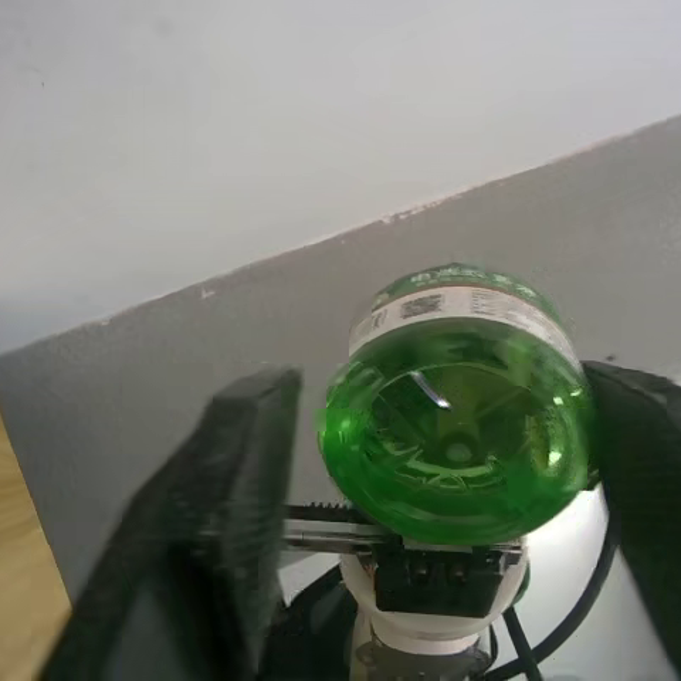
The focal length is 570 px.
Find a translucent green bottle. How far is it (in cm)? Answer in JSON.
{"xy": [456, 424], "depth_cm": 9.2}
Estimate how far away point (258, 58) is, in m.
0.311
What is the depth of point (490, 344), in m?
0.086
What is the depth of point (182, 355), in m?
0.667
